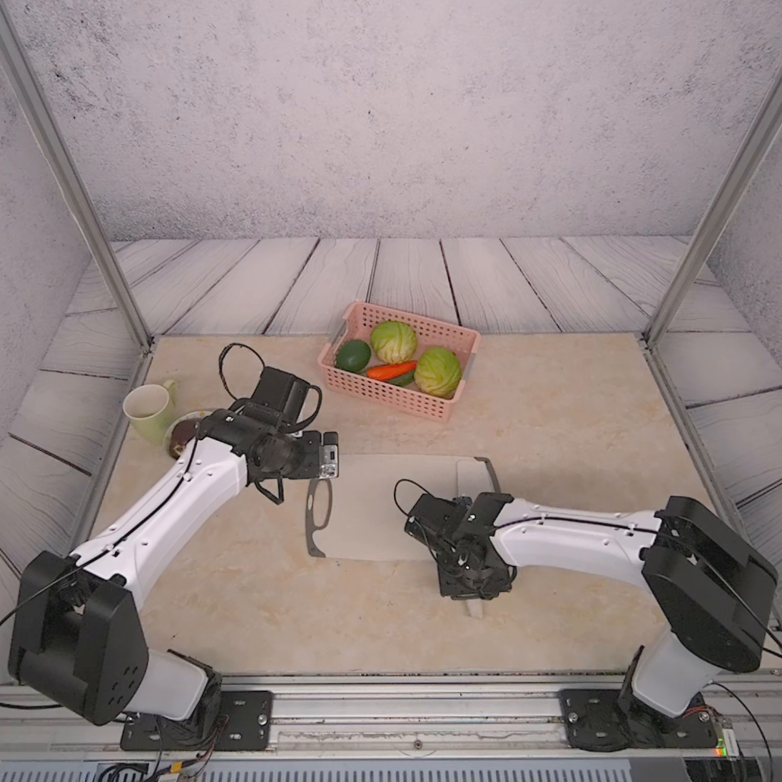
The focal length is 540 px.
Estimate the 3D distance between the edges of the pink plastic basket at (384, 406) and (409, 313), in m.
0.230
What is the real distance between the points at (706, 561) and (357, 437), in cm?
65.6
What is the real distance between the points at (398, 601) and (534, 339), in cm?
67.4
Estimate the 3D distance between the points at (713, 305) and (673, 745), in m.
0.774
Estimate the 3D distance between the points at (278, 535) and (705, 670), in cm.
62.8
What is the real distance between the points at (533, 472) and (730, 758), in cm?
47.4
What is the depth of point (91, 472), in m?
1.061
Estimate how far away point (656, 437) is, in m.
1.063
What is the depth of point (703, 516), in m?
0.487
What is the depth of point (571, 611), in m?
0.845
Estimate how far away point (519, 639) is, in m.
0.819
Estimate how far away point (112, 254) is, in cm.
109.5
